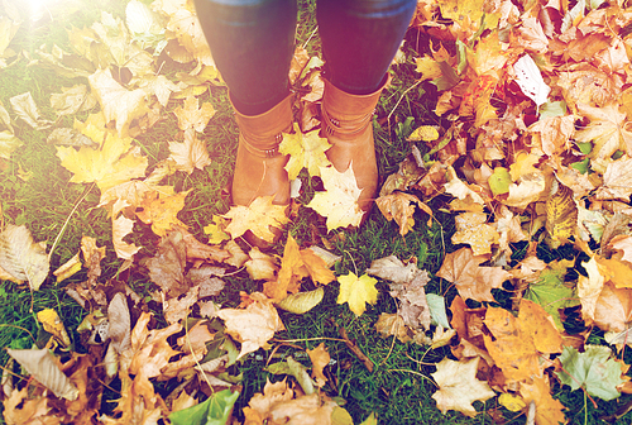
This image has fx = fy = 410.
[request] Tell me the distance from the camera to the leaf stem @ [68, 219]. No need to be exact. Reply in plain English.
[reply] Roughly 0.68 m from the viewpoint.
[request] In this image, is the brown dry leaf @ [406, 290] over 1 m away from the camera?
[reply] no
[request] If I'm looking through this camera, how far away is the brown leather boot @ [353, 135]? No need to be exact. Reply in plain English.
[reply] That's 0.66 m.
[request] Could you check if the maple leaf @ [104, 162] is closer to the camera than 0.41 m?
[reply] no
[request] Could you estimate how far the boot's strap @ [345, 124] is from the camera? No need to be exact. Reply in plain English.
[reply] The camera is 0.63 m from the boot's strap @ [345, 124].
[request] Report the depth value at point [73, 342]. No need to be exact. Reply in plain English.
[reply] Point [73, 342] sits about 0.61 m away.
